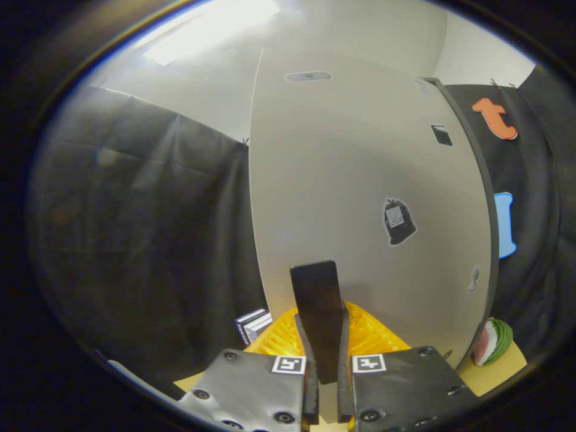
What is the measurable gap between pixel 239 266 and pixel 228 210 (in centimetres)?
32.4

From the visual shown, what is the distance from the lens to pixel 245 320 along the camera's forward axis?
0.588 meters

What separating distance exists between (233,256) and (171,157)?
613 mm

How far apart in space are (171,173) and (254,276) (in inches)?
28.26

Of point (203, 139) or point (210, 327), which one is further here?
point (203, 139)

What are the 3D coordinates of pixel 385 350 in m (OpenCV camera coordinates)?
(0.043, 0.076, 0.065)

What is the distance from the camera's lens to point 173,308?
1.970ft

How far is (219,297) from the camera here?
79.5 cm

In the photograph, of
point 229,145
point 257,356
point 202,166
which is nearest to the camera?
point 257,356

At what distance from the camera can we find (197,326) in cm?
65.5

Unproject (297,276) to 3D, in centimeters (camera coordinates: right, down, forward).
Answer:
(0.5, 4.5, 12.3)

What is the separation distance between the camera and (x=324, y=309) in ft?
0.382

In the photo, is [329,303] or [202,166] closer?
[329,303]

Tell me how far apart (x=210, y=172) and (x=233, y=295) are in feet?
2.294

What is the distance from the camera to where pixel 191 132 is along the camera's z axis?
837 millimetres

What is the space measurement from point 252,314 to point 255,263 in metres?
0.432

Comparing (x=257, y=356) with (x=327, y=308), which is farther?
(x=327, y=308)

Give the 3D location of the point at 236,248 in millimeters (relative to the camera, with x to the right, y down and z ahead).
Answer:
(-268, 183, 975)

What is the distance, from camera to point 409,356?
0.163 ft

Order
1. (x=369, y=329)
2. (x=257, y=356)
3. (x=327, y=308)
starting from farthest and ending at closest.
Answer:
(x=327, y=308)
(x=369, y=329)
(x=257, y=356)

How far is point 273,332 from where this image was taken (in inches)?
3.78

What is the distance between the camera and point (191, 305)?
2.214 ft

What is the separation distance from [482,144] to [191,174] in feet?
4.197
